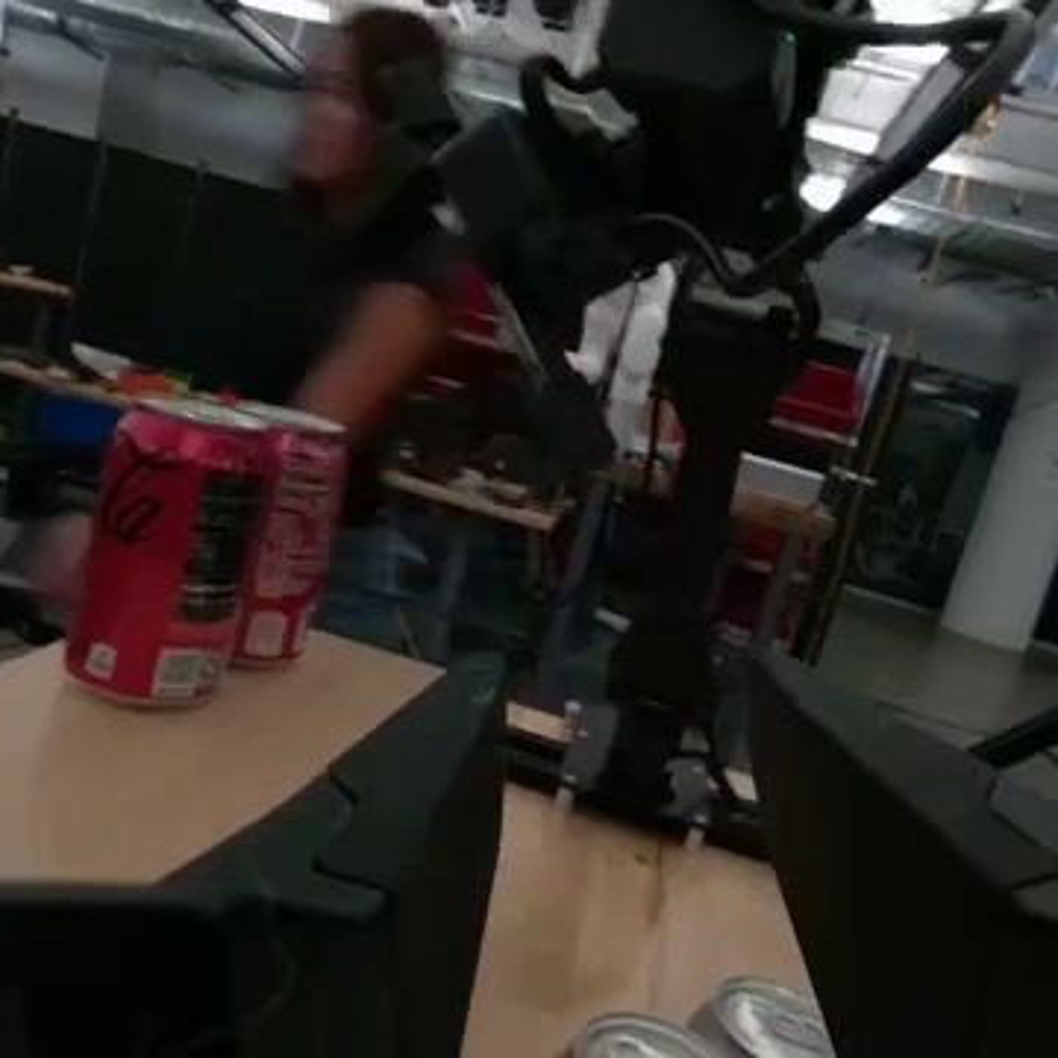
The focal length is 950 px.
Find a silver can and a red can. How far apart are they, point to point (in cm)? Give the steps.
Silver can: at (739, 1015), depth ~ 34.6 cm
Red can: at (177, 518), depth ~ 37.9 cm
Gap across the image ~ 28.4 cm
Depth gap = 37.9 - 34.6 = 3.3 cm
Distance = sqrt(gap across the image**2 + depth gap**2) = sqrt(28.4**2 + 3.3**2) = 28.6 cm
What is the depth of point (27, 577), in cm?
274.9
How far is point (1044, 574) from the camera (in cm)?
467.3
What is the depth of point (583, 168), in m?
0.36
